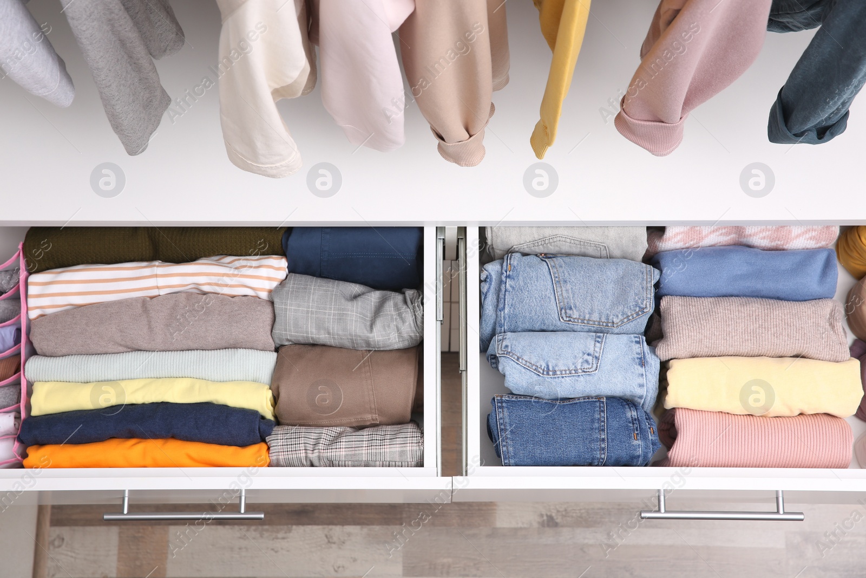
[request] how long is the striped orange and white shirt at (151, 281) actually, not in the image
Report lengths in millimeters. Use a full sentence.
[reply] The overall length of the striped orange and white shirt at (151, 281) works out to 287mm.
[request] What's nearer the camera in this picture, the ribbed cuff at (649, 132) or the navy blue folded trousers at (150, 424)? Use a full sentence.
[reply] In this photo, of the ribbed cuff at (649, 132) and the navy blue folded trousers at (150, 424), the one closer to the camera is the ribbed cuff.
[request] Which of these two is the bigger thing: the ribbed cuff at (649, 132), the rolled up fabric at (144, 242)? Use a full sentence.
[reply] Going by longest dimension, the larger of the ribbed cuff at (649, 132) and the rolled up fabric at (144, 242) is the rolled up fabric.
